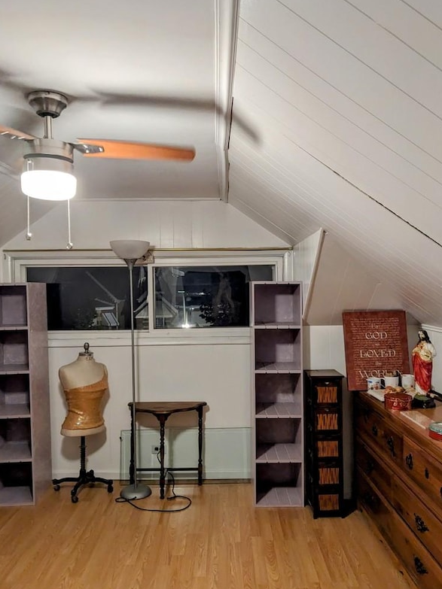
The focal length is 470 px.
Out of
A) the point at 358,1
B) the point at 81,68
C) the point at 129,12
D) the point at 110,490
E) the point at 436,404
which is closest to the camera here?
the point at 358,1

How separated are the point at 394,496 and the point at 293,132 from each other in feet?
6.91

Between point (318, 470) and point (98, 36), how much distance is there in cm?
296

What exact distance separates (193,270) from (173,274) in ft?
0.59

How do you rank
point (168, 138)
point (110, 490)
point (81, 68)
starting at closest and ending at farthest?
point (81, 68)
point (168, 138)
point (110, 490)

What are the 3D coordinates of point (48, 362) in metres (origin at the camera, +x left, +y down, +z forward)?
(1.46, 0.57, 3.97)

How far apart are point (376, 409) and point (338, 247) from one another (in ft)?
3.51

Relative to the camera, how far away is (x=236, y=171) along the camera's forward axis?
2824mm

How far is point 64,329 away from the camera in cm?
405

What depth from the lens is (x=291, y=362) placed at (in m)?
3.79

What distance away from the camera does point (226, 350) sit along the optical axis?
157 inches

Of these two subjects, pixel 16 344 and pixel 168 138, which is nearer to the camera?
pixel 168 138

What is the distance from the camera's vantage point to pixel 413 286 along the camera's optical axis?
2791 millimetres

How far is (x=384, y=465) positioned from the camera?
2882mm

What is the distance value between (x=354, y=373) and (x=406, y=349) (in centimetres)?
43

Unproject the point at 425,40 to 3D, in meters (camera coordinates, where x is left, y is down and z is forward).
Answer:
(-0.42, -0.53, 0.99)

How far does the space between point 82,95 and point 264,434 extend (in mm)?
2868

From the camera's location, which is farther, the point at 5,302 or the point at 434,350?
the point at 5,302

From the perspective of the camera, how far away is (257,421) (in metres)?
3.79

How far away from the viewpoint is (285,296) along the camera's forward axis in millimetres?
3899

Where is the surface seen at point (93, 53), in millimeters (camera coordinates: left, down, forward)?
(418, -791, 1564)

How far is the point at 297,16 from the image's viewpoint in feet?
3.73

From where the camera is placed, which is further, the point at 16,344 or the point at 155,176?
the point at 16,344
